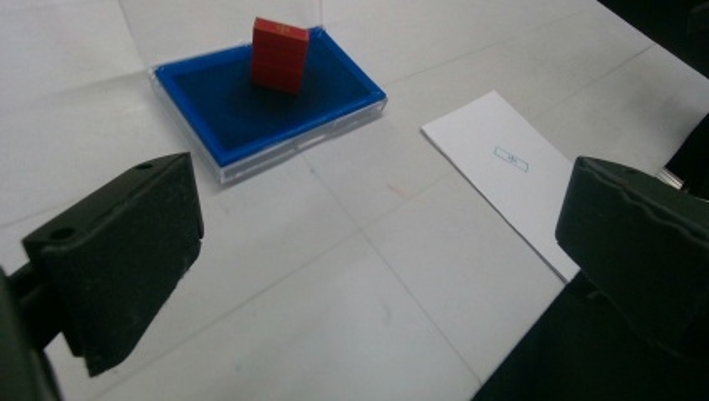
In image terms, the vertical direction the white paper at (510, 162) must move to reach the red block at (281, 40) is up.
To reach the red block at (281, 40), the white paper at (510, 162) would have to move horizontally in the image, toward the left.
